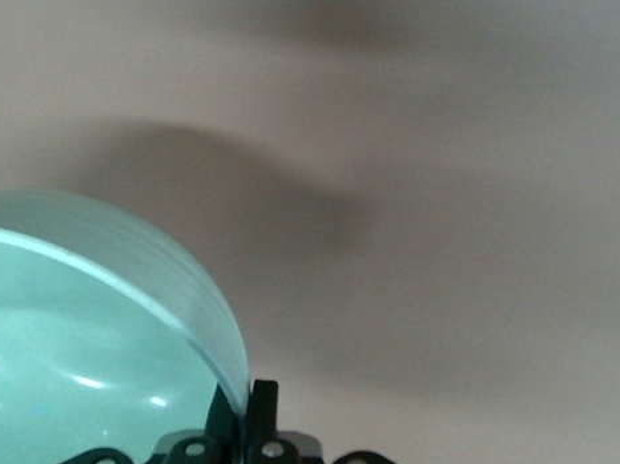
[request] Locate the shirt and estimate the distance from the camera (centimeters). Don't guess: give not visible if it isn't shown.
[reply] not visible
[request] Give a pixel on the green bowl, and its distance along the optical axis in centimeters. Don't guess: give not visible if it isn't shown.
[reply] <16, 354>, 17 cm
